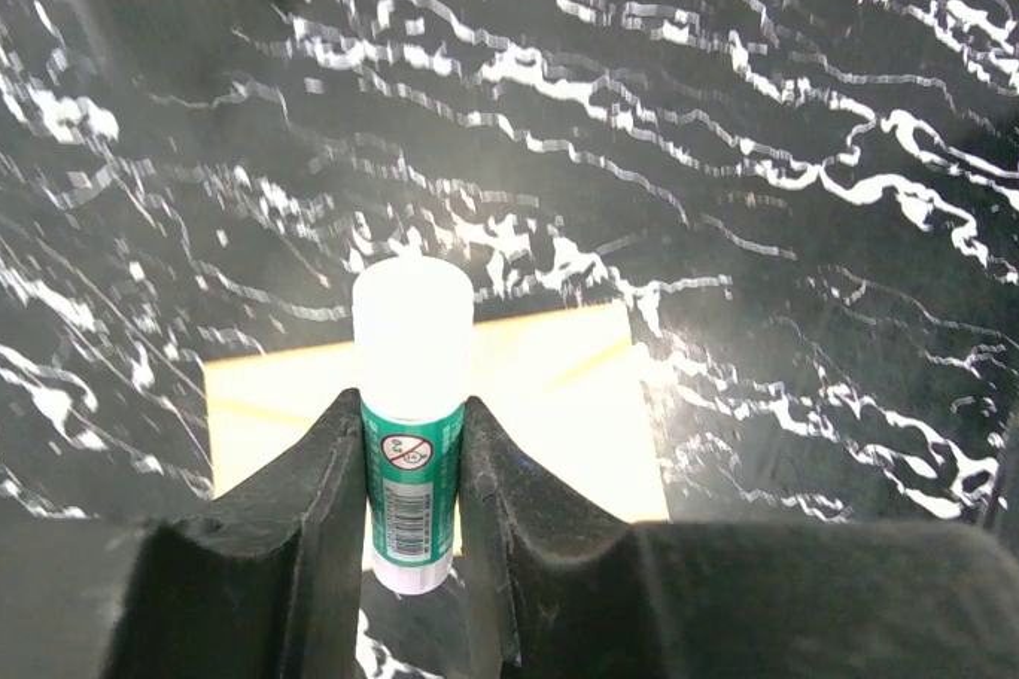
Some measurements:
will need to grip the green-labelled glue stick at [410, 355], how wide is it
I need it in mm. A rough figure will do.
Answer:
18 mm
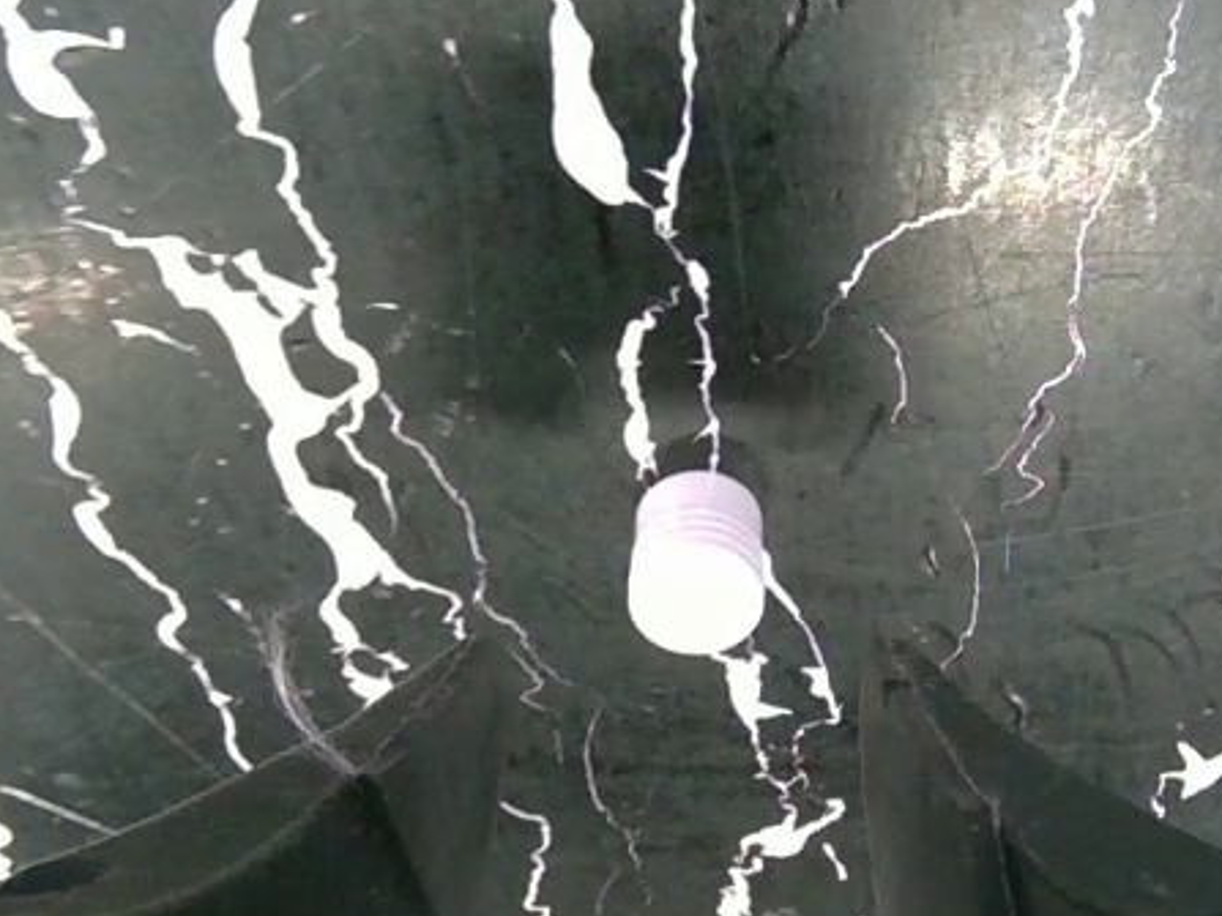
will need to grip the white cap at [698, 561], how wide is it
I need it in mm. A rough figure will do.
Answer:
21 mm
